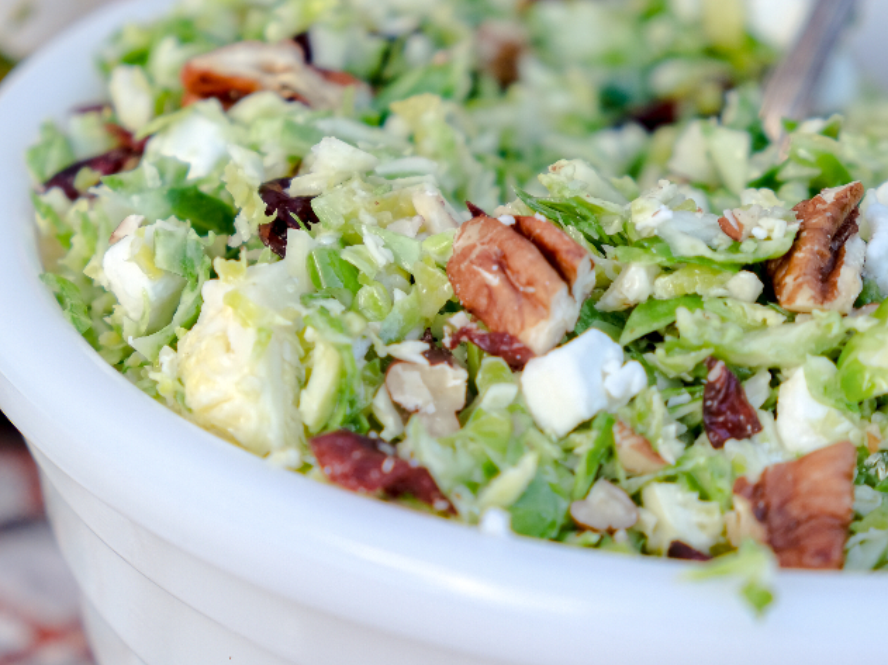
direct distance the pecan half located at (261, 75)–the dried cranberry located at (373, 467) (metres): 0.102
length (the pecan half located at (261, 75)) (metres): 0.029
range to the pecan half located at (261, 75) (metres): 0.321
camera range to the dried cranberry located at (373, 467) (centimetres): 23.9
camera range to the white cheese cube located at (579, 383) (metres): 0.245
